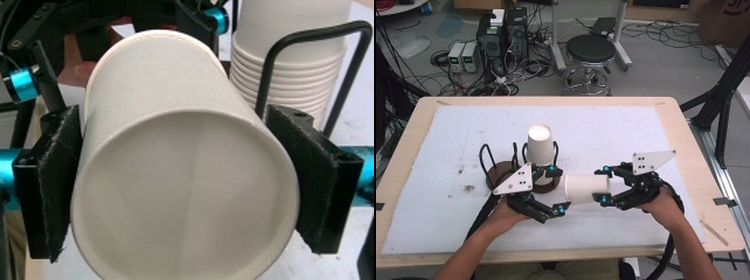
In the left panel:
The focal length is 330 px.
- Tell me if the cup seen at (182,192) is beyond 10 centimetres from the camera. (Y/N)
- N.
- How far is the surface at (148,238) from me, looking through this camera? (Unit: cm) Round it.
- Estimated at 8 centimetres.
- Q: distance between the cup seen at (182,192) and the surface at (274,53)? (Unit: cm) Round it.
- My estimate is 14 centimetres.
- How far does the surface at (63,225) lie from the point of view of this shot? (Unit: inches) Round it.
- Close to 3 inches.
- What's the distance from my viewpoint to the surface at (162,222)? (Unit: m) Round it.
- Estimated at 0.08 metres.
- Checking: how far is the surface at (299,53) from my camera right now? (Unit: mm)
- 209 millimetres.
